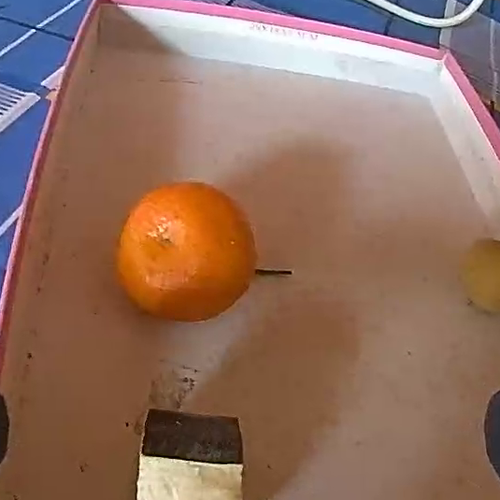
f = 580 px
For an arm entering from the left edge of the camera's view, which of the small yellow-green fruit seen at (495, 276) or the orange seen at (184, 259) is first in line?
The orange.
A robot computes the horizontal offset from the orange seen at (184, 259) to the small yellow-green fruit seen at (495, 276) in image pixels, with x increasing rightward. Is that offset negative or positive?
Positive.
